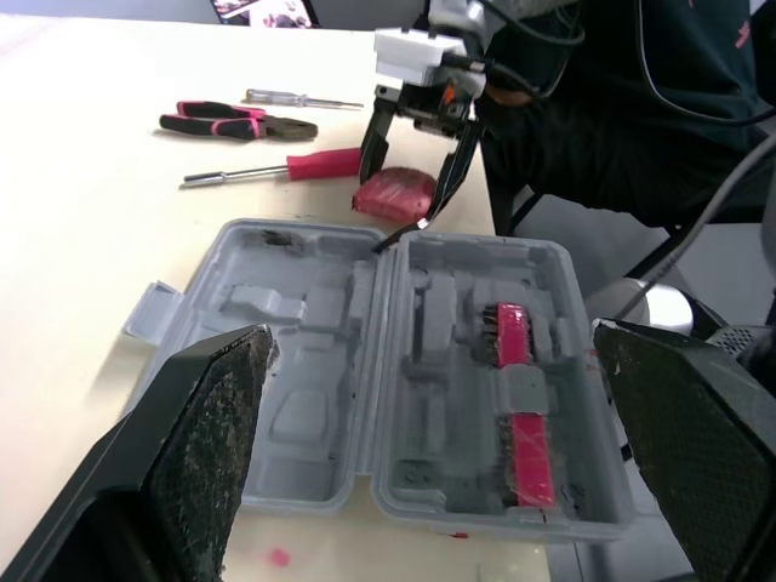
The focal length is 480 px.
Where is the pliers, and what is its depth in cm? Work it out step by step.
Pixel: (200, 118)
Edge pixels: (168, 115), (316, 129)
Apparent size = √((316 − 168)² + (129 − 115)²) = 149 px
Physical size ≈ 14.8 cm
Depth = focal length × physical size ÷ apparent size = 480 × 14.8 ÷ 149 = 47.7 cm
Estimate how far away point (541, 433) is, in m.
0.232
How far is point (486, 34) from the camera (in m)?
0.341
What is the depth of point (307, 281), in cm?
30.7
